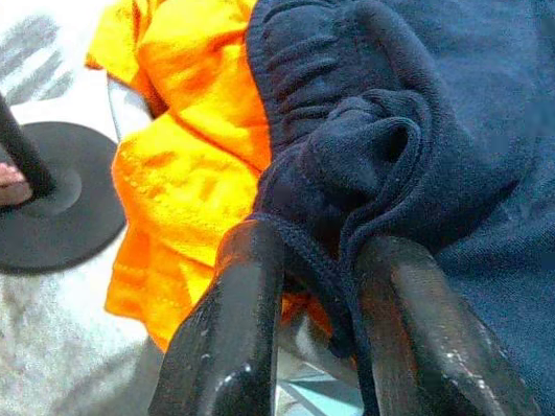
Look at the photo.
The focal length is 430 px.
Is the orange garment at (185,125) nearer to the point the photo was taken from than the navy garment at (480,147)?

No.

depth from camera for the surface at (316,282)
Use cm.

10.1 centimetres.

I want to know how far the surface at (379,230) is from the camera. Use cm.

9.2 centimetres.

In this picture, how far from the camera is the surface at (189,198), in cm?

13.8 centimetres.

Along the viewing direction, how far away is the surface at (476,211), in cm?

9.8 centimetres.

